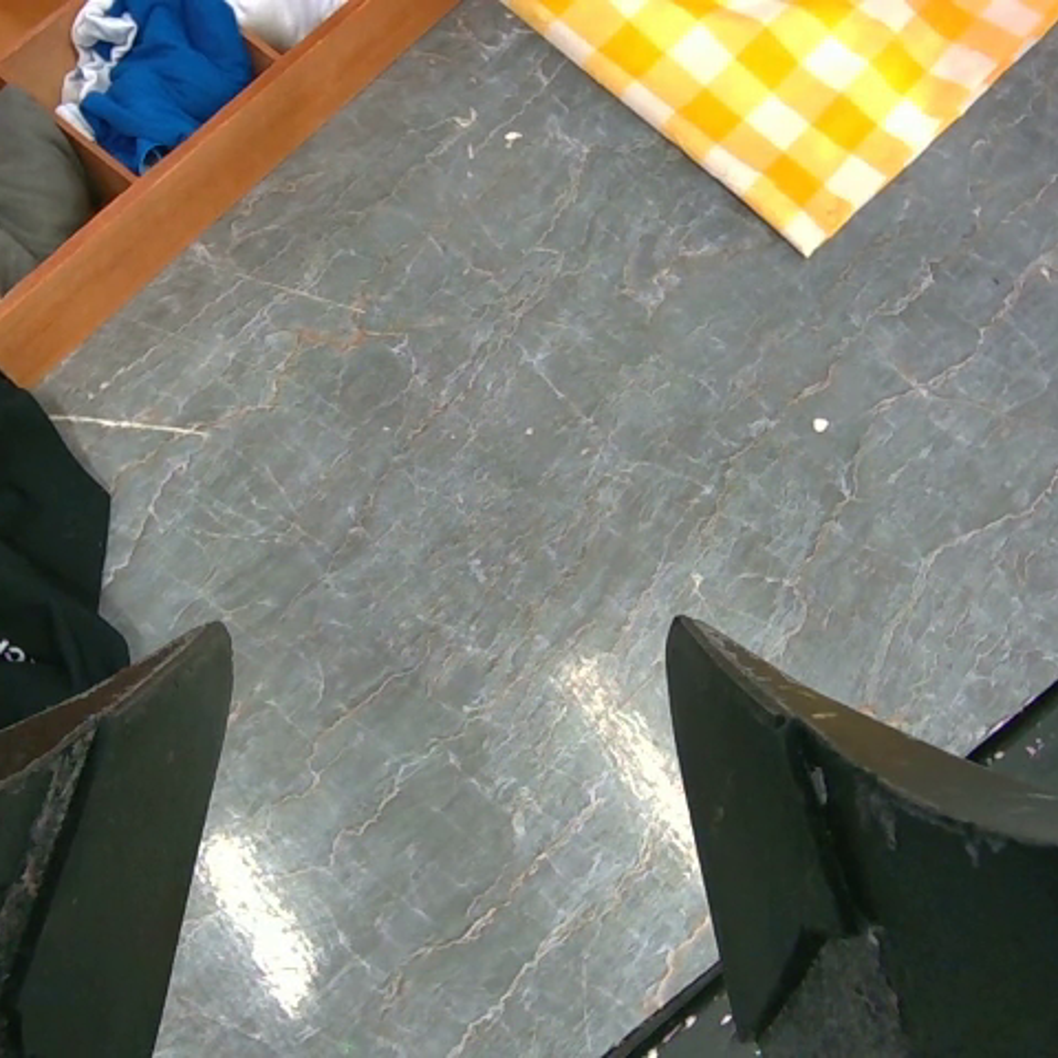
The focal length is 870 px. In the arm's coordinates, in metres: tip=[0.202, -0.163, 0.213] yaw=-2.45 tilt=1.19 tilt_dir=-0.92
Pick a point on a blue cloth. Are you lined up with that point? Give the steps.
Blue cloth: pixel (184, 67)
Going straight down, the gripper lands at: (411, 733)
Offset right in the image ≈ -0.100 m
Offset up in the image ≈ 0.265 m
Image right, in the arm's axes = (cos(yaw), sin(yaw)) = (cos(-2.45), sin(-2.45)) = (-0.770, -0.638)
Image up, in the arm's axes = (-sin(yaw), cos(yaw)) = (0.638, -0.770)
Move = offset right * image right + offset up * image up = -0.100 * (-0.770, -0.638) + 0.265 * (0.638, -0.770) = (0.246, -0.140) m
Goal = tip + move = (0.202, -0.163) + (0.246, -0.140) = (0.448, -0.303) m
Length of the move = sqrt(0.246^2 + (-0.140)^2) = 0.283 m
Lined up (within 0.02 m)? 0.283 >= 0.02, so no
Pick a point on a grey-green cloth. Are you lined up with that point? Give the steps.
Grey-green cloth: pixel (1, 197)
Going straight down, the gripper lands at: (411, 733)
Offset right in the image ≈ -0.167 m
Offset up in the image ≈ 0.203 m
Image right, in the arm's axes = (cos(yaw), sin(yaw)) = (cos(-2.45), sin(-2.45)) = (-0.770, -0.638)
Image up, in the arm's axes = (-sin(yaw), cos(yaw)) = (0.638, -0.770)
Move = offset right * image right + offset up * image up = -0.167 * (-0.770, -0.638) + 0.203 * (0.638, -0.770) = (0.258, -0.050) m
Goal = tip + move = (0.202, -0.163) + (0.258, -0.050) = (0.460, -0.213) m
Length of the move = sqrt(0.258^2 + (-0.050)^2) = 0.263 m
Lined up (within 0.02 m)? 0.263 >= 0.02, so no
